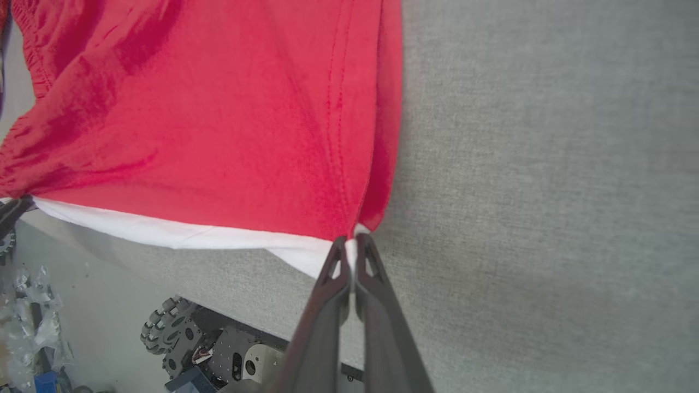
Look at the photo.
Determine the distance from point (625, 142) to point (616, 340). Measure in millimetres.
I get 70 millimetres.
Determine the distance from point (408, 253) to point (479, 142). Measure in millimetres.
I get 56 millimetres.
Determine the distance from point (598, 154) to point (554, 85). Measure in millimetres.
I get 29 millimetres.
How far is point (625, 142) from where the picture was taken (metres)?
Point (625, 142) sits about 0.088 metres away.
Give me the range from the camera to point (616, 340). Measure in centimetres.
Close to 9.0 centimetres.
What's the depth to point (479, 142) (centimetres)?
The camera is 10.9 centimetres from point (479, 142).
